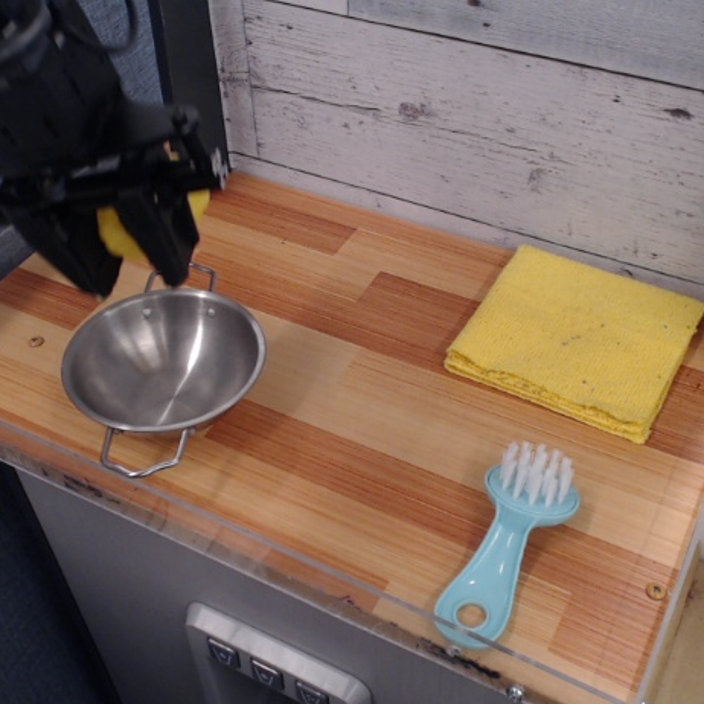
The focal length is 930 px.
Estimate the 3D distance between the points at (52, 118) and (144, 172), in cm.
3.5
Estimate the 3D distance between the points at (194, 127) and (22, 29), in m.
0.059
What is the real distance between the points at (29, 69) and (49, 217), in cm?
6.3
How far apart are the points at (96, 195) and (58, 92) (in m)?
0.044
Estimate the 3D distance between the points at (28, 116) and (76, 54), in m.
0.029
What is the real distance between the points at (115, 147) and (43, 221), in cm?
4.5
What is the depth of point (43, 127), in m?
0.303
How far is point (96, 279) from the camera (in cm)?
36.3
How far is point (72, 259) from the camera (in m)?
0.348
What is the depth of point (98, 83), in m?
0.323
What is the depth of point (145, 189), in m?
0.318
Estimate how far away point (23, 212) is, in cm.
33.2
